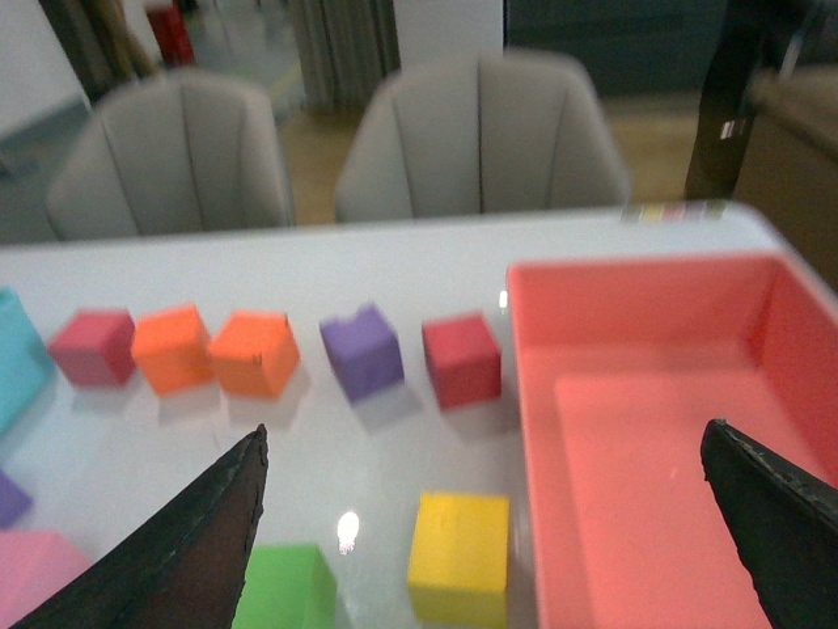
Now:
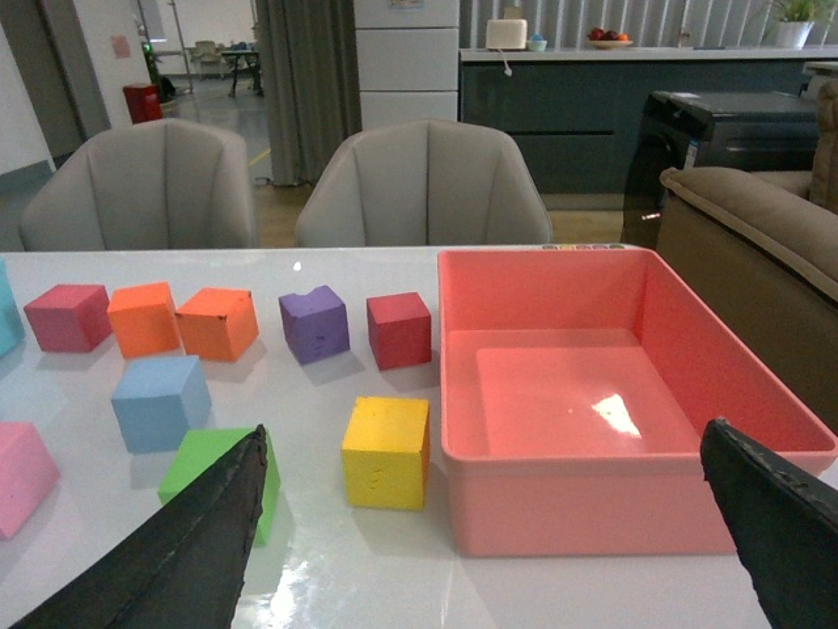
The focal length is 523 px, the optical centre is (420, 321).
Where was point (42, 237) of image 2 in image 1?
[71, 221]
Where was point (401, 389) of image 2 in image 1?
[467, 438]
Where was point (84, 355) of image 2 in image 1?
[116, 392]
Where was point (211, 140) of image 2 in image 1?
[232, 101]
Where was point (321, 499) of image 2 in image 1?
[385, 608]
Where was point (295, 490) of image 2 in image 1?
[355, 594]
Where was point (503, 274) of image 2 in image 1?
[587, 287]
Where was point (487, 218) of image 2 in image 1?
[552, 172]
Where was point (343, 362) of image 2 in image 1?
[398, 397]
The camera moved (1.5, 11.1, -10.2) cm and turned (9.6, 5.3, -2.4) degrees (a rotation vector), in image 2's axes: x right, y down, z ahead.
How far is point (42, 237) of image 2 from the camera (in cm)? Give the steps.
In image 1: (71, 221)
Lens distortion: small
With the camera's turn undone = (71, 221) rotated by (-9.6, -5.3, 2.4) degrees = (8, 290)
Disparity in y = 290 − 237 = 53 px
Pixels from centre = 290 − 321 = -31 px
Depth = (focal length × move down − pixels from centre × move ahead) / disparity = (523 × 11.1 − (-31) × (-10.2)) / 53 = (5805.3 − 316.2) / 53 = 5489.1 / 53 = 103.6 cm
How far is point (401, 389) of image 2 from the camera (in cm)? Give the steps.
In image 1: (467, 438)
Lens distortion: small
With the camera's turn undone = (467, 438) rotated by (-9.6, -5.3, 2.4) degrees = (413, 535)
Disparity in y = 535 − 389 = 146 px
Pixels from centre = 535 − 321 = 214 px
Depth = (focal length × move down − pixels from centre × move ahead) / disparity = (523 × 11.1 − 214 × (-10.2)) / 146 = (5805.3 − (-2182.8)) / 146 = 7988.1 / 146 = 54.7 cm
